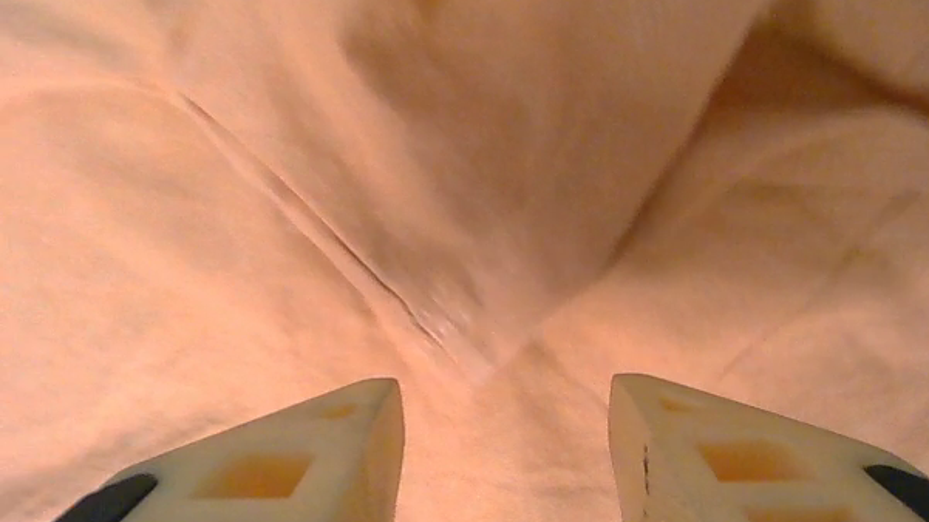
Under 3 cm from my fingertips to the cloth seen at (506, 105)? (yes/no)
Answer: No
